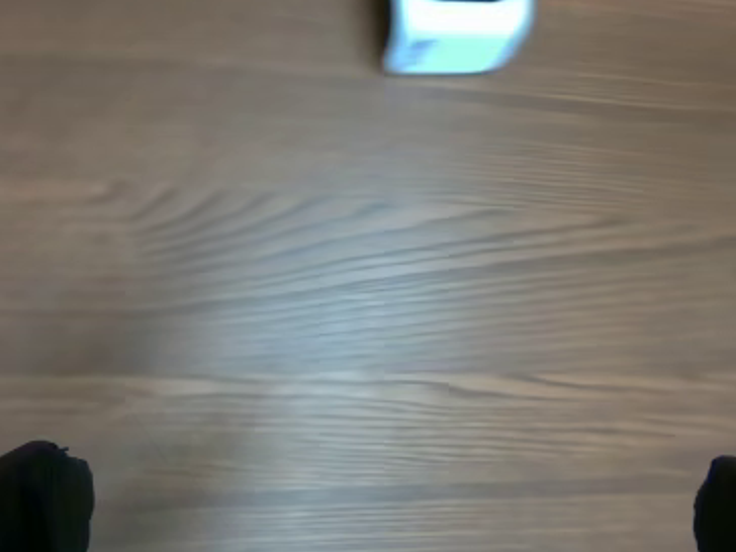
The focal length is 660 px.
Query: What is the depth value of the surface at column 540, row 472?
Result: 45.9 centimeters
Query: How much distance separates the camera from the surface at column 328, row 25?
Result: 47.3 centimeters
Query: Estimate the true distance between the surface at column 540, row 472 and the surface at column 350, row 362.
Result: 15.5 centimeters
